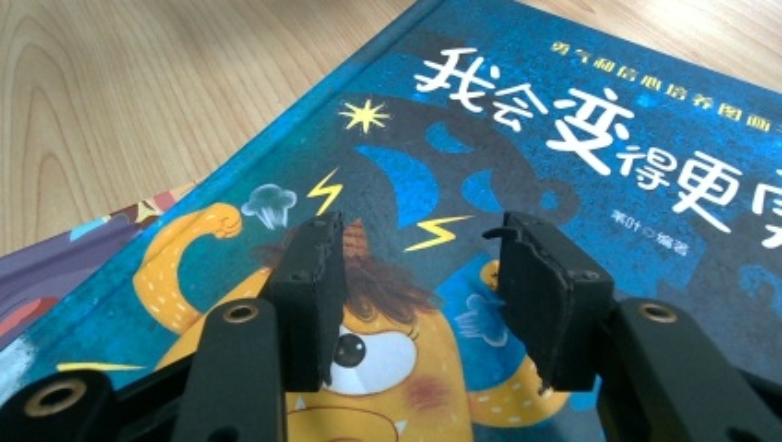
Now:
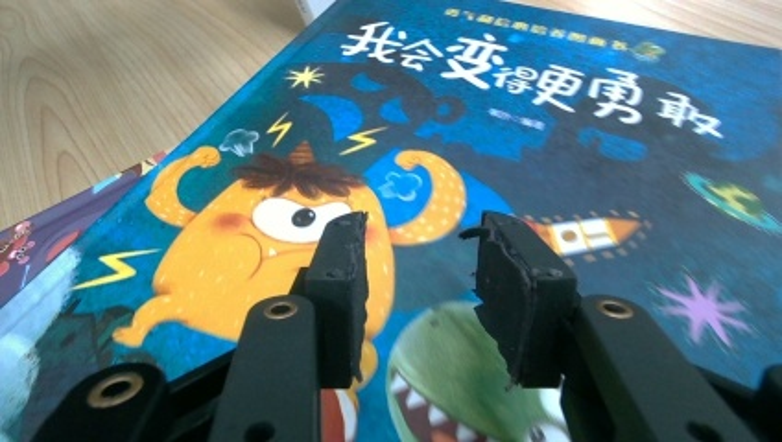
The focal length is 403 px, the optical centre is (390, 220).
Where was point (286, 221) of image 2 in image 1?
hidden
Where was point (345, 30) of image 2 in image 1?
[421, 52]
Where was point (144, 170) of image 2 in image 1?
[142, 216]
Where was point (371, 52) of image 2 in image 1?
[454, 92]
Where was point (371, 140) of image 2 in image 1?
[449, 235]
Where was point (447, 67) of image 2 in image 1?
[554, 132]
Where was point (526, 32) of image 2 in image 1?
[660, 93]
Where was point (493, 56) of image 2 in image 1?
[616, 124]
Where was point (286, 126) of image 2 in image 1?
[334, 190]
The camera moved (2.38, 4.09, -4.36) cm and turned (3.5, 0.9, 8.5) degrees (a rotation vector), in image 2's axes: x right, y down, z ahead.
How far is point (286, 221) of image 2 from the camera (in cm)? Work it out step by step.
In image 1: hidden, so can't triangulate
Depth by eye ≈ 14.1 cm
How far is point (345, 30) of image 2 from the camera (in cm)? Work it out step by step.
In image 1: (421, 52)
Lens distortion: small
With the camera's turn undone = (421, 52) rotated by (-3.5, -0.9, -8.5) degrees = (391, 78)
Disparity in y = 78 - 30 = 48 px
Pixels from centre = 78 - 220 = -142 px
Depth = (focal length × move down - pixels from centre × move ahead) / disparity = (403 × 4.09 - (-142) × (-4.36)) / 48 = (1648.27 - 619.12) / 48 = 1029.15 / 48 = 21.4 cm
